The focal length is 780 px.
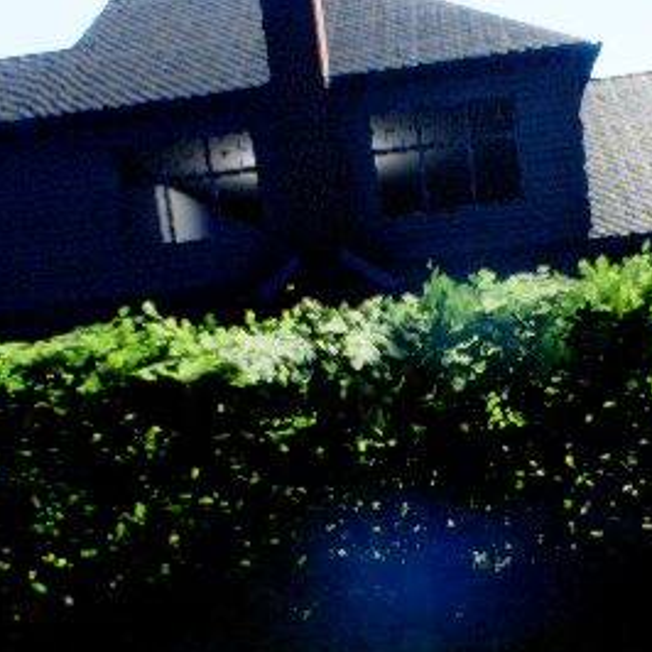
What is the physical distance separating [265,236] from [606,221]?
21.5 ft

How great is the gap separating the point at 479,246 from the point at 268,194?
4182 mm

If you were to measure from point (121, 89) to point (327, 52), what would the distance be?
411 cm

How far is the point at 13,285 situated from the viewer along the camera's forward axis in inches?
666

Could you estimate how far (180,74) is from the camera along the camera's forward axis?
17.0 metres

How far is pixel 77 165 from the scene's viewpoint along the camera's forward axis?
16.7 m

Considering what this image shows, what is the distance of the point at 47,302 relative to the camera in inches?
661

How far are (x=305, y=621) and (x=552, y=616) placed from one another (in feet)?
5.81

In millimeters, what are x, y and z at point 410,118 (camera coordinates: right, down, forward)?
(1959, -4389, 17564)

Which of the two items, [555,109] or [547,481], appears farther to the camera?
[555,109]

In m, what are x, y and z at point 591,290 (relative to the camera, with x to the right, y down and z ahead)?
(1.78, -0.23, 5.06)

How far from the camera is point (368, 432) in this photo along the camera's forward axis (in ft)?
16.9

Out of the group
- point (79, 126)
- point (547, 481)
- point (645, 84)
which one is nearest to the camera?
point (547, 481)

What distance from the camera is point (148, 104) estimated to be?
16.1 m

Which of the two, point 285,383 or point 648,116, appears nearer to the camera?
point 285,383

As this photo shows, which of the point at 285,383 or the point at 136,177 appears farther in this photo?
the point at 136,177

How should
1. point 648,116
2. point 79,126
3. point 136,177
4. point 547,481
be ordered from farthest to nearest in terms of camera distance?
point 136,177 → point 648,116 → point 79,126 → point 547,481

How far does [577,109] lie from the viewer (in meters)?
14.6

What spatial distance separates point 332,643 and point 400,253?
10.9 meters

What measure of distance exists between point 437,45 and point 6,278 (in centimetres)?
961

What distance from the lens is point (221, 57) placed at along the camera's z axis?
17.3 metres

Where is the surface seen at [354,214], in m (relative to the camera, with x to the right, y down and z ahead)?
(0.65, -2.07, 15.56)

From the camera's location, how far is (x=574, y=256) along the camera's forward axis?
14.7 meters
